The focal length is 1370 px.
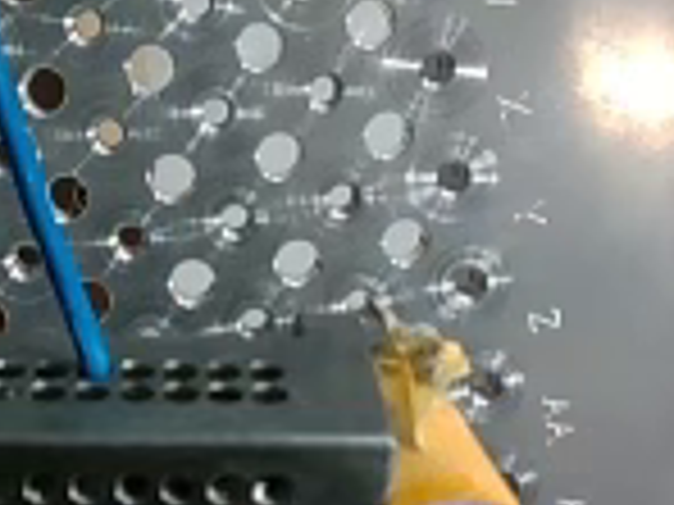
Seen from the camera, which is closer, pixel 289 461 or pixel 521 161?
pixel 289 461

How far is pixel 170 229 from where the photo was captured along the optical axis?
26.8 cm

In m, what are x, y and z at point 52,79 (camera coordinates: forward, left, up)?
(0.263, 0.055, 0.034)

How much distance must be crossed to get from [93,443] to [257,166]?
6.43 inches

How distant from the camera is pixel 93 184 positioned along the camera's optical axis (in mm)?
264

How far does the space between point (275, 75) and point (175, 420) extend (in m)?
0.161

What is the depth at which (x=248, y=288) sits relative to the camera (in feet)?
0.889

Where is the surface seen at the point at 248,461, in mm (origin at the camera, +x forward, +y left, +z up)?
(110, 7, -17)

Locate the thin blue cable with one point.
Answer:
(2, 88)

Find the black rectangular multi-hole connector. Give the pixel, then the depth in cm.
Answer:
(129, 479), 11.1 cm

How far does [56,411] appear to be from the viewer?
111mm

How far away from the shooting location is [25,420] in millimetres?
110

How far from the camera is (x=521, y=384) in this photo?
0.279 metres

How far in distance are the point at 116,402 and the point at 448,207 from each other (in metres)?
0.166

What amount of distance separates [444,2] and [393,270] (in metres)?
0.052

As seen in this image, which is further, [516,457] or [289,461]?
[516,457]

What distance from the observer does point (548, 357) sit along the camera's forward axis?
279 mm

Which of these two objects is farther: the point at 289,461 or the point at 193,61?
the point at 193,61

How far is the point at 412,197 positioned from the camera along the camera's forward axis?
271mm
